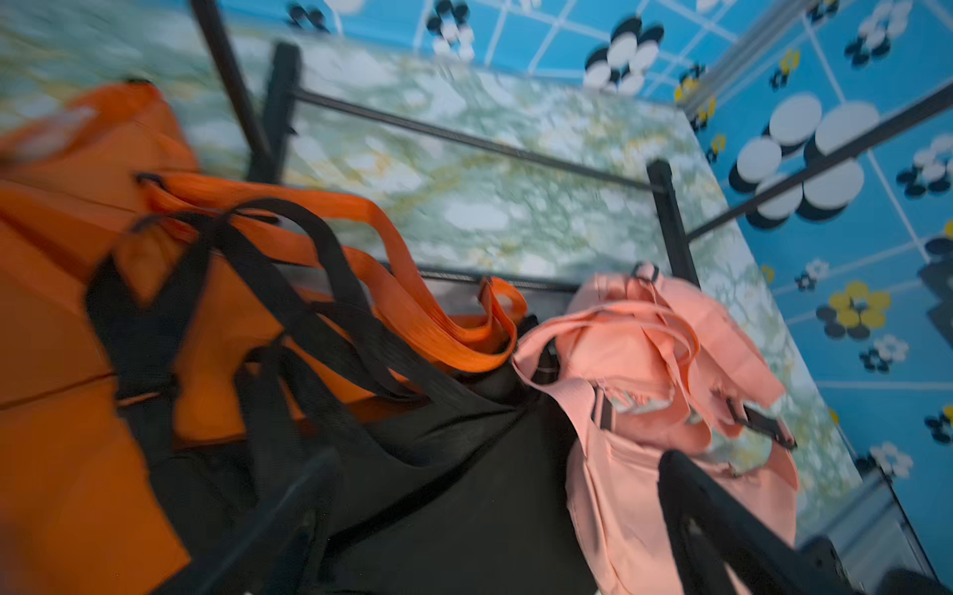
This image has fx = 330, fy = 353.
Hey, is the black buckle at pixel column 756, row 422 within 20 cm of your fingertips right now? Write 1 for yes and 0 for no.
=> 0
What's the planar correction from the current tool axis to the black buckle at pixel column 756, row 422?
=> right: 30.2 cm, down: 22.2 cm
